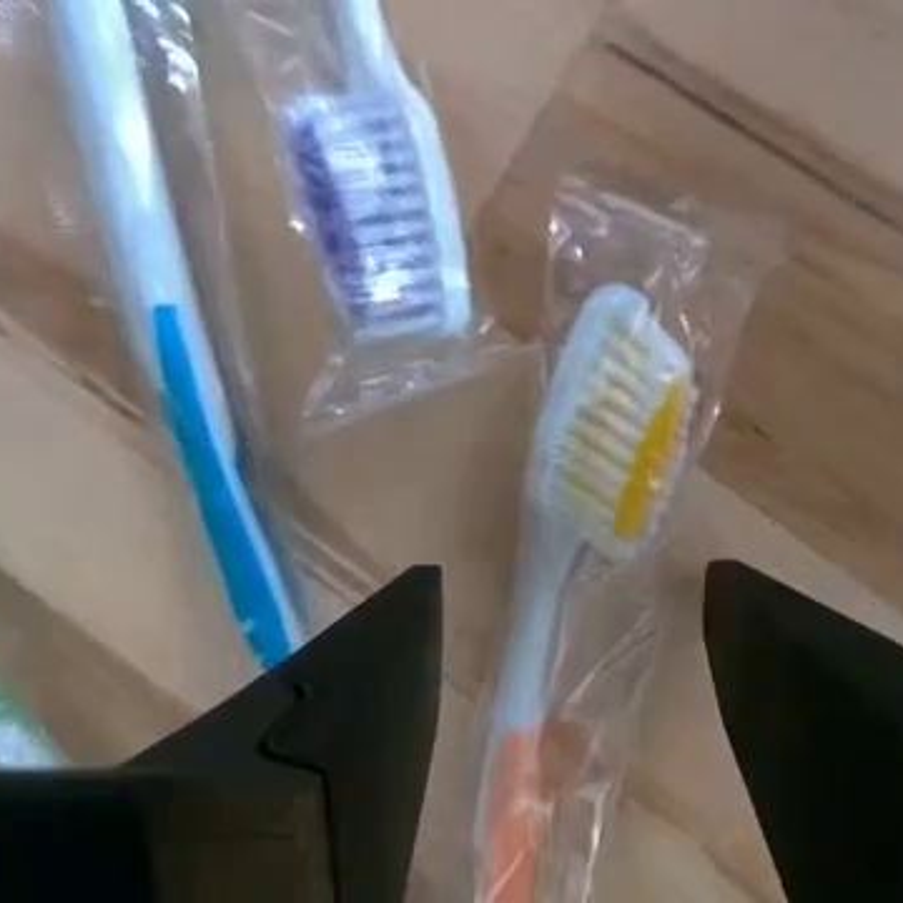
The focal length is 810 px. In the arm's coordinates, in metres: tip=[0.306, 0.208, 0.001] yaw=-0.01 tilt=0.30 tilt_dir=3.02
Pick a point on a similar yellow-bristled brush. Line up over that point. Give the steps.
Similar yellow-bristled brush: pixel (585, 512)
Where the gripper would land: (588, 587)
Gap right in the image ≈ 0.000 m
Gap up in the image ≈ 0.012 m
Image right, in the arm's axes = (cos(yaw), sin(yaw)) = (cos(-0.01), sin(-0.01)) = (1.000, -0.010)
Image up, in the arm's axes = (-sin(yaw), cos(yaw)) = (0.010, 1.000)
Move = gap right × image right + gap up × image up = 0.000 × (1.000, -0.010) + 0.012 × (0.010, 1.000) = (0.000, 0.012) m
Goal = tip + move = (0.306, 0.208) + (0.000, 0.012) = (0.306, 0.220) m
Distance to move = √(0.000² + 0.012²) = 0.012 m
Lined up to begin with (within 0.02 m)? 0.012 < 0.02, so yes
